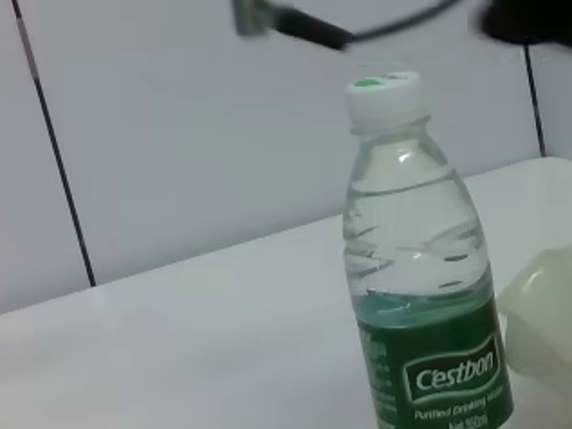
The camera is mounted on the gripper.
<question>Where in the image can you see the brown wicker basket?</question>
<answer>I can't spot any brown wicker basket.</answer>
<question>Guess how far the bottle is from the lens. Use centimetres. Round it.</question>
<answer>About 44 cm.</answer>
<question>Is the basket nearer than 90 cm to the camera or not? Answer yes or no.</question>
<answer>The camera can't see the basket from here.</answer>
